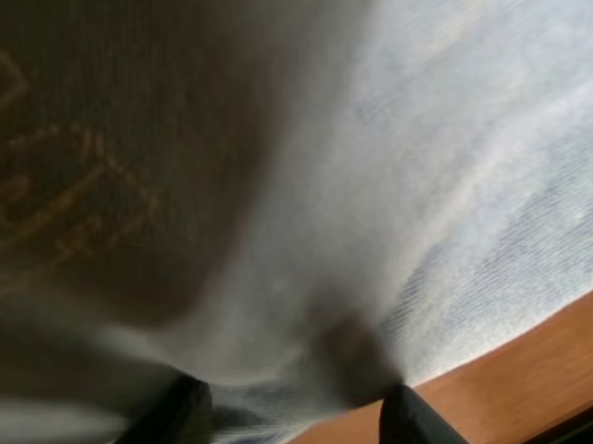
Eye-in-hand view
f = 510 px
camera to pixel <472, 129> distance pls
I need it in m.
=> 0.087 metres.
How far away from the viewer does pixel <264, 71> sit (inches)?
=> 2.6 inches.
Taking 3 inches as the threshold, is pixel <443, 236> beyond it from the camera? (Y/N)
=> Y.
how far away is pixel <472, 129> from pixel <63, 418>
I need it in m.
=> 0.094 metres.
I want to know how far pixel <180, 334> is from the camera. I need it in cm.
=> 9.1 centimetres.
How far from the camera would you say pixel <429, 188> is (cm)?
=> 9.0 centimetres.
